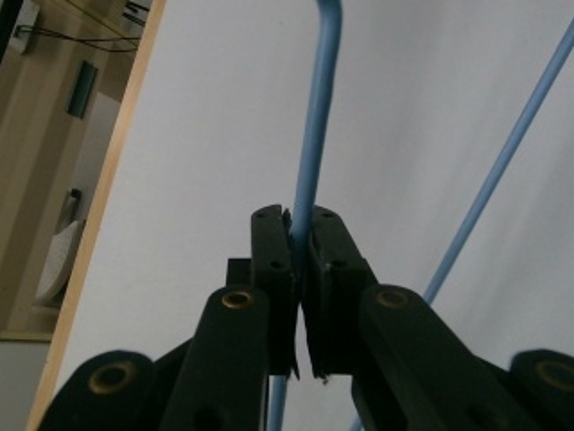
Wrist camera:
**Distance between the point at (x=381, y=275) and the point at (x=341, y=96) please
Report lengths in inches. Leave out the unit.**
4.6

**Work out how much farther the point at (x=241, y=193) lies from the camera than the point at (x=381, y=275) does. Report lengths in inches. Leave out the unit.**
3.3

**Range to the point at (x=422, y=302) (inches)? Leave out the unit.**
2.9

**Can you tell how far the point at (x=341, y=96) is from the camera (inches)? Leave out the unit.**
9.8

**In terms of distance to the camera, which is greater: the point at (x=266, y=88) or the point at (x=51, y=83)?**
point at (x=51, y=83)

